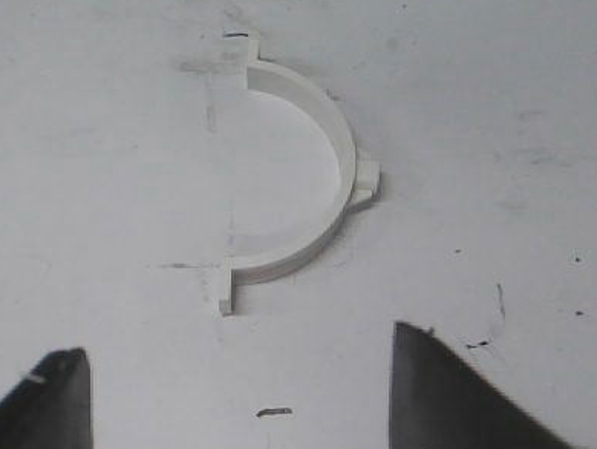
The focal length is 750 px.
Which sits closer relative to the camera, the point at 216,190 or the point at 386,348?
the point at 386,348

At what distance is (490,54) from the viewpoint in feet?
1.422

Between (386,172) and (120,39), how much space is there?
0.172 m

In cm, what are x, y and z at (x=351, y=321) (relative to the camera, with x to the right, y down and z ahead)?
(2.4, 4.5, 36.0)

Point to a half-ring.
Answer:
(345, 163)

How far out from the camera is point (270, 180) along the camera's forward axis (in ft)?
1.284

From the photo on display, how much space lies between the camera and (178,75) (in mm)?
418

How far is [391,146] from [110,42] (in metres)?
0.171

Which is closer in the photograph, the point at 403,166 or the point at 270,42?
the point at 403,166

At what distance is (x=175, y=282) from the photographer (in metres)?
0.363

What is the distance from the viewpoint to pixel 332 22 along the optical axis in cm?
43.9

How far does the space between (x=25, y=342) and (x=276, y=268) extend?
0.123 metres

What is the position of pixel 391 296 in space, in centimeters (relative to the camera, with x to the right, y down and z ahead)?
(4.4, 3.4, 36.6)

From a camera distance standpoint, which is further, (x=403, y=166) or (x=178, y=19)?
(x=178, y=19)

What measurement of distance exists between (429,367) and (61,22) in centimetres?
38.7

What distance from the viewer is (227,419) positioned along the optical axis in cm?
33.6

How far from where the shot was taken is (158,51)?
425 mm

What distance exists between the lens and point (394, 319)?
0.361m
